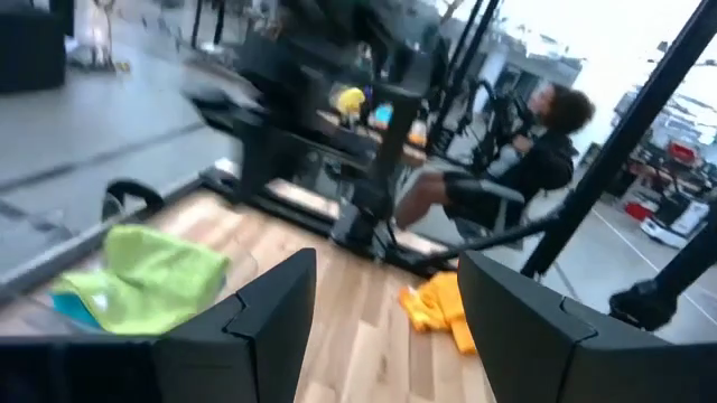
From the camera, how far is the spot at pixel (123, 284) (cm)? 44.8
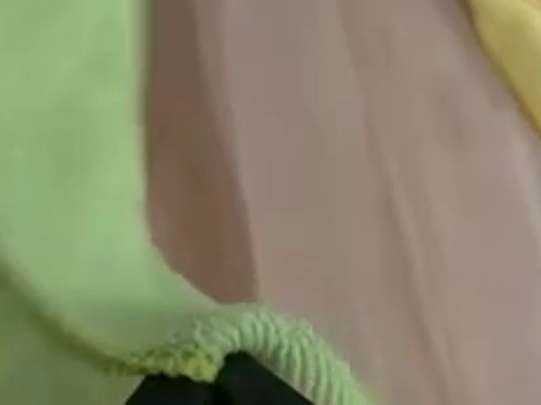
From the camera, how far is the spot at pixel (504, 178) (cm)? 38.2
